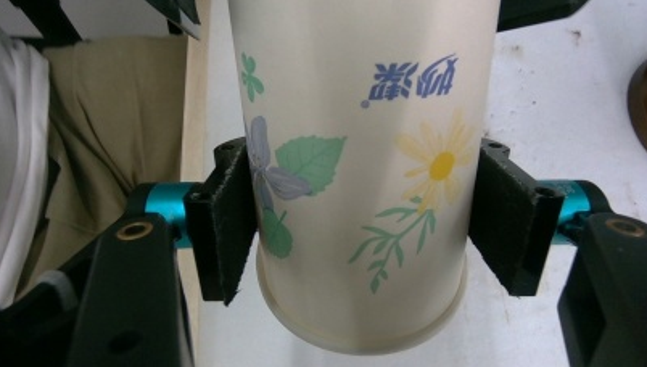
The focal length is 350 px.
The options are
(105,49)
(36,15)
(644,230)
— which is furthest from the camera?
(36,15)

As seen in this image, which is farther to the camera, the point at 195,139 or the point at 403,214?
the point at 195,139

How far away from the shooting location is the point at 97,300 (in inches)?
2.10

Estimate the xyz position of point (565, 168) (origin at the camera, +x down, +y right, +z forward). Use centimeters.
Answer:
(-1.0, 15.3, 21.7)

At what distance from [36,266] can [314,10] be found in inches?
11.84

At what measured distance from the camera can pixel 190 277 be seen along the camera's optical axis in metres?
0.187

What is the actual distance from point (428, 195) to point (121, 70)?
13.29 inches

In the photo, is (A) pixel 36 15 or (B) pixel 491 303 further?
(A) pixel 36 15

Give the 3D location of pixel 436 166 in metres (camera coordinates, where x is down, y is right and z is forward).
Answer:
(-0.004, 0.025, 0.075)

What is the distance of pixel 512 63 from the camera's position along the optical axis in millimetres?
236

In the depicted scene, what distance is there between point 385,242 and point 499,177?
3.2 cm

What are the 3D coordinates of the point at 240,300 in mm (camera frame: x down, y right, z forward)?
(62, -44, 186)

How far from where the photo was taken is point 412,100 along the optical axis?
67mm

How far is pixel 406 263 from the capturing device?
0.274 feet

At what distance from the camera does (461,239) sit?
92 millimetres

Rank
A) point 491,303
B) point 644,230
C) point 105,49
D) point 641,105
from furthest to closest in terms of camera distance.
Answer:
point 105,49 → point 641,105 → point 491,303 → point 644,230

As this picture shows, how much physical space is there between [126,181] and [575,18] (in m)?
0.394

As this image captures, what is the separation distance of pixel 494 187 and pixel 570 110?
196mm

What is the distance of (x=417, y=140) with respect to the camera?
0.071 m

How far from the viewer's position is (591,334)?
0.064 meters

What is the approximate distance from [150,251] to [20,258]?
257 millimetres

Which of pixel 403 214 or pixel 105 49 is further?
pixel 105 49

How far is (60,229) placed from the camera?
10.57 inches
